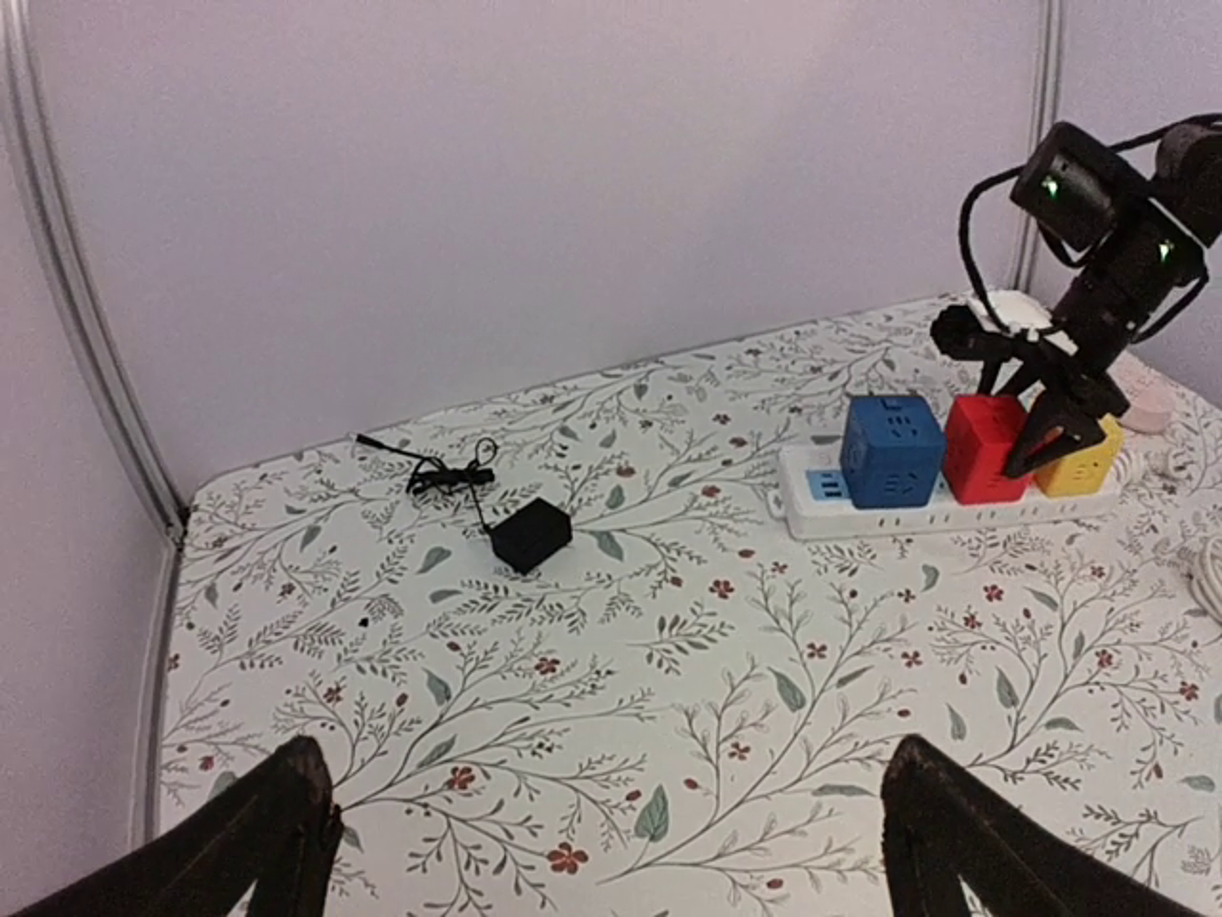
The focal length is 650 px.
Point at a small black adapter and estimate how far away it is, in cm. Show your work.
Pixel: (537, 530)
Opposite edges: (499, 557), (565, 512)
Size in the image = sqrt((565 - 499)^2 + (557 - 512)^2) = 80 px
Physical size ≈ 5.7 cm
Depth = focal length * physical size / size in the image = 650 * 5.7 / 80 = 46.3 cm
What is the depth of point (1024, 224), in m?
0.831
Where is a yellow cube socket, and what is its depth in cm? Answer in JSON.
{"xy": [1075, 476], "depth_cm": 42.7}
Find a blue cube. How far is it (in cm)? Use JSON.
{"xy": [892, 449], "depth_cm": 41.1}
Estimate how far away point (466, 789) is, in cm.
31.6
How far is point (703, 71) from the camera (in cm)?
55.6
